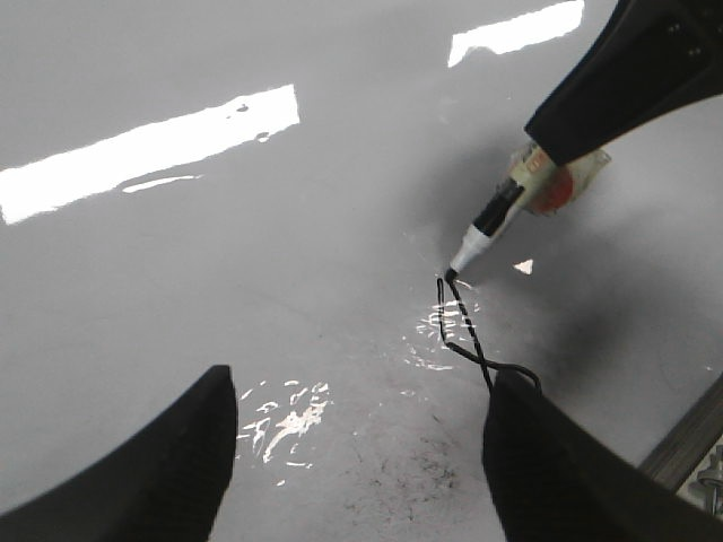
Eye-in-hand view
i need the depth for the spot at pixel (286, 133)
=> Estimated at 26.5 cm.
I want the one farther from the camera, the spot at pixel (170, 233) or the spot at pixel (340, 125).
=> The spot at pixel (340, 125) lies farther out.
What is the depth separation between the spot at pixel (638, 500) and the spot at pixel (687, 81), the farther of the two?
=> About 13.2 cm further away.
How far away does the spot at pixel (95, 165) sit from the point where this was shot?
=> The spot at pixel (95, 165) sits about 22.3 cm away.
distance from camera to the spot at pixel (494, 70)?
=> Maybe 34.4 cm.
What's the distance between the spot at pixel (687, 81) and the spot at pixel (494, 70)?
=> It's about 15.3 cm.
